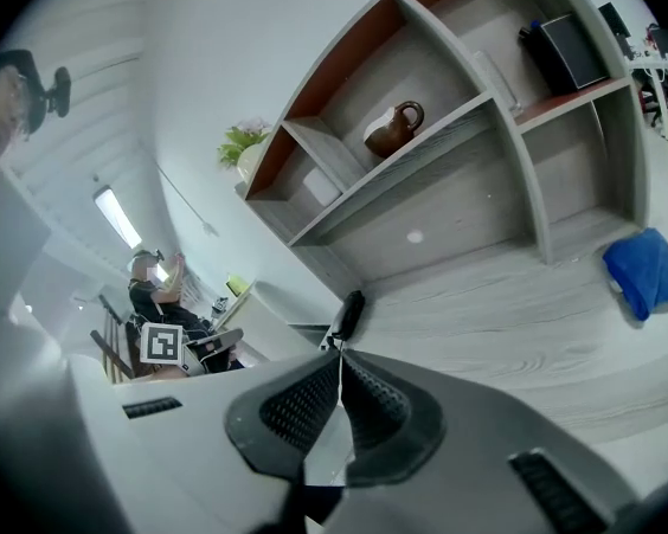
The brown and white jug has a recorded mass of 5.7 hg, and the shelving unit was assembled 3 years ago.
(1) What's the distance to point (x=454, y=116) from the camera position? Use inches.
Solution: 7.0 inches.
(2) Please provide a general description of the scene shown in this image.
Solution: The image shows an indoor space viewed at a tilt through a wide-angle camera, with a dark gripper in the foreground. A shelving unit holding several objects stands on a pale wood-grain surface, and a bunched blue item lies to the right. A person in dark clothing is visible in the background on the left.
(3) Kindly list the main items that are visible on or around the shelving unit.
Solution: Brown and white jug, potted plant, black box-like object, blue cloth-like item
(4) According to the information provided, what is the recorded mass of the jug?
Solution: The recorded mass of the jug is 5.7 hg.
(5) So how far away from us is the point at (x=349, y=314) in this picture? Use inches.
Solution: 22.5 inches.
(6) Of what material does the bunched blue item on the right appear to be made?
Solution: Fabric
